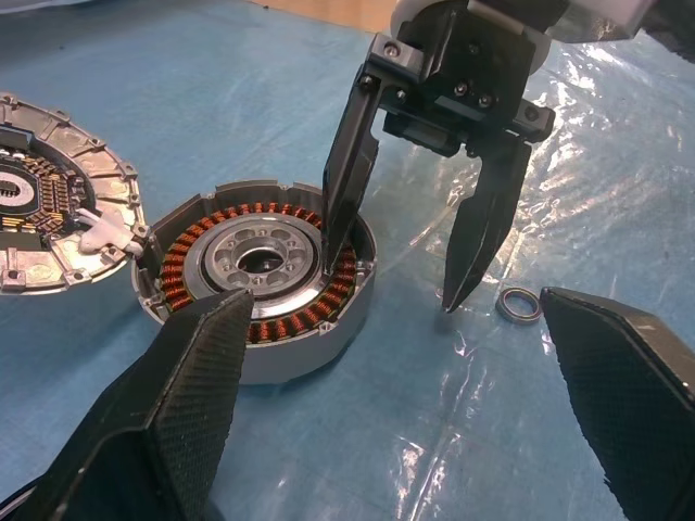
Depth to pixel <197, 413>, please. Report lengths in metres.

Its depth is about 0.071 metres.

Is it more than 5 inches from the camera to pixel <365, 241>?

yes

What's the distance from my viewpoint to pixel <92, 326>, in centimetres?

It's 18.6 centimetres away.

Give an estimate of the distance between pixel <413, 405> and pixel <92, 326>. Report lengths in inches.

The distance is about 5.6 inches.

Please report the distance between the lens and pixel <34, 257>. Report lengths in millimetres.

Roughly 140 millimetres.

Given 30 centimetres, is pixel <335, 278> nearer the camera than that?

yes

